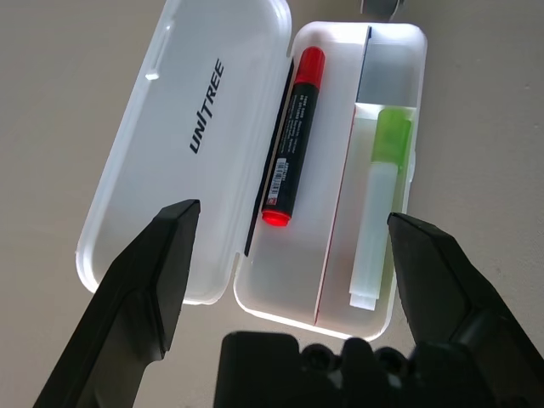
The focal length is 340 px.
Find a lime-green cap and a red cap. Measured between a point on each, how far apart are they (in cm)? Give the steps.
Lime-green cap: pixel (393, 127), depth ≈ 19.3 cm
Red cap: pixel (312, 59), depth ≈ 22.6 cm
Difference across the image ≈ 6.8 cm
Depth difference = 22.6 - 19.3 = 3.3 cm
Straight-line distance = √(difference across the image² + depth difference²) = √(6.8² + 3.3²) = 7.6 cm
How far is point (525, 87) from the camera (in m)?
0.203
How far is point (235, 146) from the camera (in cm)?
19.9
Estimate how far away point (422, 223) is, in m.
0.103
